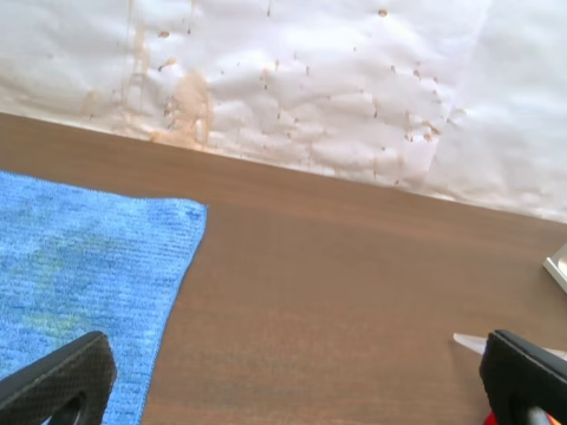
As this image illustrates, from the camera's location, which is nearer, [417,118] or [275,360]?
[275,360]

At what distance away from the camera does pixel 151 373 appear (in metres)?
0.267

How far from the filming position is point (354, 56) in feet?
1.798

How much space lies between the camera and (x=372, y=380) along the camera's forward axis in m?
0.300

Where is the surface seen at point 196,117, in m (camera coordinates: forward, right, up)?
(0.589, -0.133, 0.146)

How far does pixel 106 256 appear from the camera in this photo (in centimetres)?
35.3

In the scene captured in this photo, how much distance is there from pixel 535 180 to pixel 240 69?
1.707 feet

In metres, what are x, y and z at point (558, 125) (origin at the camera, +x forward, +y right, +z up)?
(0.600, 0.438, 0.138)

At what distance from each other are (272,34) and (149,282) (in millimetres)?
385

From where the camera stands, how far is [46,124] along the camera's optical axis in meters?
0.569

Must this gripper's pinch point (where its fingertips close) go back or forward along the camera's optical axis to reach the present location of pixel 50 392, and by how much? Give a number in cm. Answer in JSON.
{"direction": "back", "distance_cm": 1.9}

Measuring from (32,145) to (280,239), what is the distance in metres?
0.356

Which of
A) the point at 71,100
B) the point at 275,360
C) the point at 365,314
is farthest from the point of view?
the point at 71,100

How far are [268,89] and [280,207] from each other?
0.620 ft

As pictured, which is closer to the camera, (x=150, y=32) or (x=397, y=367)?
(x=397, y=367)

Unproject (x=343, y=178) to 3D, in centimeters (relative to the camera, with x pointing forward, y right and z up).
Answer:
(63.2, 9.9, 5.5)

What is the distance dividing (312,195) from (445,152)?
0.238 meters

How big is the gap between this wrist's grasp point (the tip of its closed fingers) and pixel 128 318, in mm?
242

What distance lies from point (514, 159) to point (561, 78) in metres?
0.134

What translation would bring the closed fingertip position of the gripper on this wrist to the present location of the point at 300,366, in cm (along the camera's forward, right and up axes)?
(20.0, 1.2, -8.4)

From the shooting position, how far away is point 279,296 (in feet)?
1.181

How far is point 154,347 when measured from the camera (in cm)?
28.2

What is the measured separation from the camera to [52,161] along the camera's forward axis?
0.485m

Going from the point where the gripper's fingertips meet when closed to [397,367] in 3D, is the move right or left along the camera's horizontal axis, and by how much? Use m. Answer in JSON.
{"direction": "right", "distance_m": 0.093}

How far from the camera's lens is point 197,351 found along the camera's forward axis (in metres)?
0.290

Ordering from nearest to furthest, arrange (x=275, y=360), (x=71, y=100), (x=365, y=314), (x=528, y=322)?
(x=275, y=360) < (x=365, y=314) < (x=528, y=322) < (x=71, y=100)
